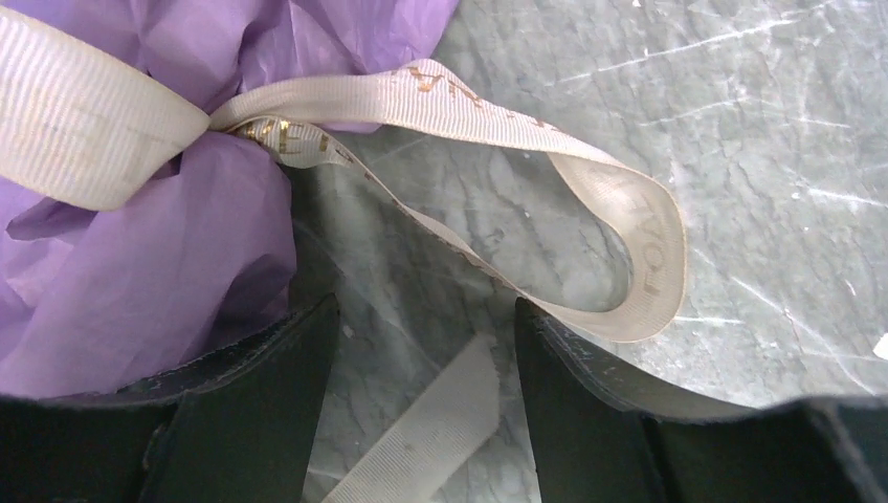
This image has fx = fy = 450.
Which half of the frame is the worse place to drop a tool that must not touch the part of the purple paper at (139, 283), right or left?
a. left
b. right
a. left
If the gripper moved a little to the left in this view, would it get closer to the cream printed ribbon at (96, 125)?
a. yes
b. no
a. yes
